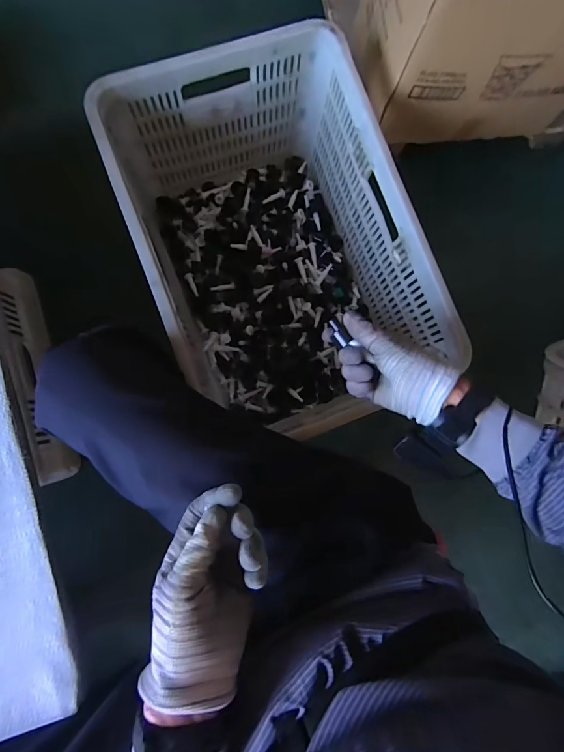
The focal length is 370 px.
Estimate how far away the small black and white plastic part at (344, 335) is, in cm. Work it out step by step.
Endpoints: (333, 317), (357, 347)
Real span ≈ 4.4 cm
Apparent span = √((357 − 333)² + (347 − 317)²) = 38 px
Distance from the camera = focal length × real span / apparent span = 370 × 4.4 / 38 = 42.8 cm
